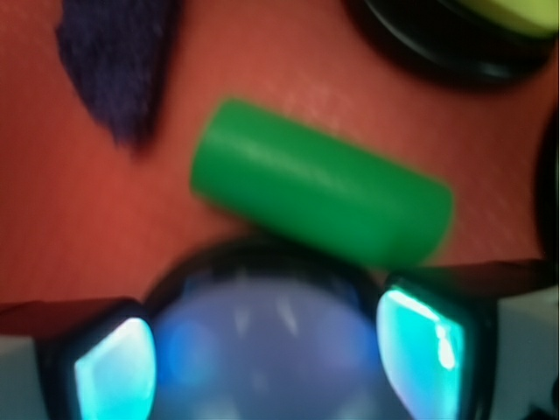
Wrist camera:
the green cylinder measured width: 1.1 inches.
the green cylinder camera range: 2.8 inches.
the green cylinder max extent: 2.5 inches.
